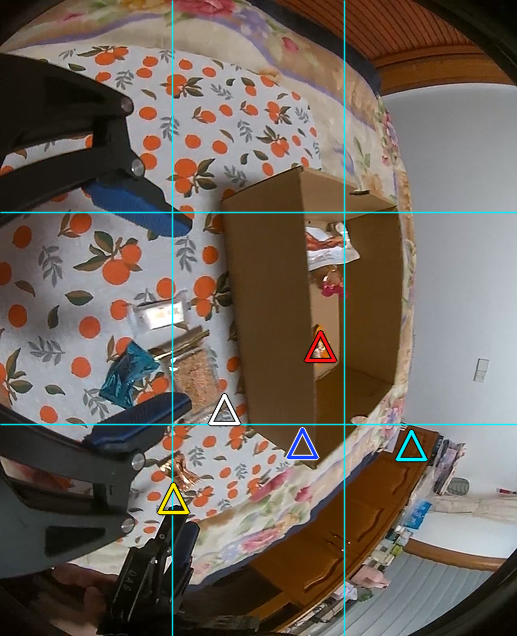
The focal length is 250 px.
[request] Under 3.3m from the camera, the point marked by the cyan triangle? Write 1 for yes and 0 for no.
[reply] 1
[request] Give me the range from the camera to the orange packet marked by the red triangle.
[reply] 0.384m
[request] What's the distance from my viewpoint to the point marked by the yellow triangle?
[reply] 0.264m
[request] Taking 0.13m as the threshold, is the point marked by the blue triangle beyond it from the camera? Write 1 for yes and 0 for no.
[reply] 1
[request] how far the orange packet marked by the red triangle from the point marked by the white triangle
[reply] 0.187m
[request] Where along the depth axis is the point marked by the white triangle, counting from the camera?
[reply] 0.285m
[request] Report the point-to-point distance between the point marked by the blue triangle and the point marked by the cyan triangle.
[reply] 1.789m
